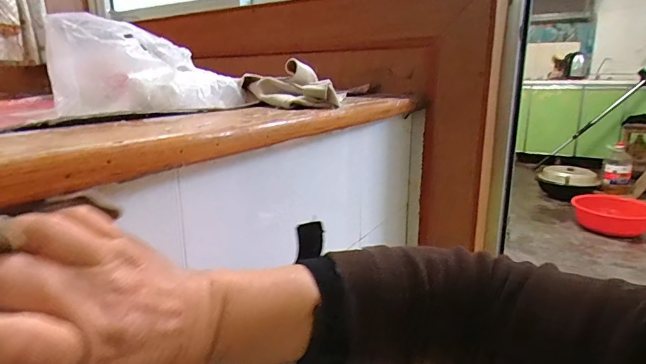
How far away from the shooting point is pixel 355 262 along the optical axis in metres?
0.273

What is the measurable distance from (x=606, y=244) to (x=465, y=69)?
2045 mm

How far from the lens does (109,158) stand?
0.709 ft

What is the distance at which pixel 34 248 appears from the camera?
0.171 metres

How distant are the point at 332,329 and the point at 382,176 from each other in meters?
0.478

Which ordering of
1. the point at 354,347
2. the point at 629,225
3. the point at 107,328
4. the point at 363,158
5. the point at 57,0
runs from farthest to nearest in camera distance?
the point at 629,225
the point at 57,0
the point at 363,158
the point at 354,347
the point at 107,328

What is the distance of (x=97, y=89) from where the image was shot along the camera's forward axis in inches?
15.53

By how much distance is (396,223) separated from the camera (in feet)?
2.450

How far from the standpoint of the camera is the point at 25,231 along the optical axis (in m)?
0.169

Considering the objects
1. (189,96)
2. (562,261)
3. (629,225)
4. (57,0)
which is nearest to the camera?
(189,96)

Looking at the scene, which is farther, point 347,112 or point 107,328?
point 347,112

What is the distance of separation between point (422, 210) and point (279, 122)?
18.48 inches

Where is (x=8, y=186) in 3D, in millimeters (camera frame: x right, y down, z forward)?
(-138, 2, 180)

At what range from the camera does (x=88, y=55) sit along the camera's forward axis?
40.5 centimetres

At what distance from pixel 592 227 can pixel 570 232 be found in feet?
0.345

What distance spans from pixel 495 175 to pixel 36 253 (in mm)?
880

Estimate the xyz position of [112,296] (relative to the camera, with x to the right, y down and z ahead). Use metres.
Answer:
(-0.096, 0.052, 0.187)

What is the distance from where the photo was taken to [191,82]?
0.433 metres

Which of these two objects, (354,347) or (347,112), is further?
(347,112)

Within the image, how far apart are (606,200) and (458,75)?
232.0cm

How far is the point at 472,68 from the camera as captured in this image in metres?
0.639

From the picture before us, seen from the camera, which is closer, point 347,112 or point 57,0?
point 347,112

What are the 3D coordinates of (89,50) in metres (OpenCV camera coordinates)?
(-0.230, -0.129, 0.403)
